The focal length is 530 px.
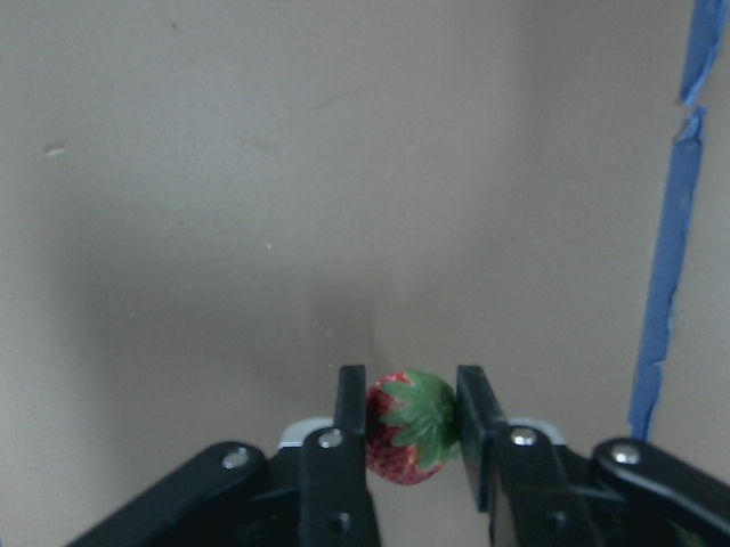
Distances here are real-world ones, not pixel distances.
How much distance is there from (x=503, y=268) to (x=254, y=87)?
0.305 feet

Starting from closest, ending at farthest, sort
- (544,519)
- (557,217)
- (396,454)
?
(544,519), (396,454), (557,217)

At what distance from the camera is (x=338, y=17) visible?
14.6 cm

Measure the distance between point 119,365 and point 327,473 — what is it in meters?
0.108

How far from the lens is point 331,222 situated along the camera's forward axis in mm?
164

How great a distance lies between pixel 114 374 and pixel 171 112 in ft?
0.288

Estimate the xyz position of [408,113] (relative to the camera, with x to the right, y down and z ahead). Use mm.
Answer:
(10, -46, 155)

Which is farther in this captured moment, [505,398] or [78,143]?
[505,398]

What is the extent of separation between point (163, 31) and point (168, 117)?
0.075 feet

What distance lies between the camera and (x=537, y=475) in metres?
0.099

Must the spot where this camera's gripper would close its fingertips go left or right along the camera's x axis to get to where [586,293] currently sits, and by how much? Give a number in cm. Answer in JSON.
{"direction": "right", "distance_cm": 5.8}

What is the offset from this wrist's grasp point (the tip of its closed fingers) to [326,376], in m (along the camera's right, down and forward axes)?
(-0.027, -0.003, 0.020)

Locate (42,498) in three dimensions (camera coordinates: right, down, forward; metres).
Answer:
(-0.119, 0.081, 0.190)

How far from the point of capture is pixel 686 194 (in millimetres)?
165

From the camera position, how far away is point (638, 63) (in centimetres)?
15.3

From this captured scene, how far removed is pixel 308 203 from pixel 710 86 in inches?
4.85

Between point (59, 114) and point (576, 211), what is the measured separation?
0.509 ft

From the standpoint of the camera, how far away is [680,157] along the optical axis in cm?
16.2

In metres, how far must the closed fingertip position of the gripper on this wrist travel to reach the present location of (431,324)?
0.028

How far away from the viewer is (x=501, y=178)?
0.530 feet

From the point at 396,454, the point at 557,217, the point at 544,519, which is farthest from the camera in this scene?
the point at 557,217

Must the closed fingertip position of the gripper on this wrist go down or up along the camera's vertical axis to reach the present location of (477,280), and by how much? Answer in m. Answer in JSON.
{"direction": "up", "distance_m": 0.036}

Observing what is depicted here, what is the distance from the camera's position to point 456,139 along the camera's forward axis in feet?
0.517

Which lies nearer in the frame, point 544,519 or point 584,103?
point 544,519

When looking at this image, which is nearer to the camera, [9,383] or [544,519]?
[544,519]

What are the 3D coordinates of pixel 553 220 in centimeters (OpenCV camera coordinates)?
(5.6, -1.6, 16.6)

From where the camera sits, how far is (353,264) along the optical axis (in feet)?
0.551
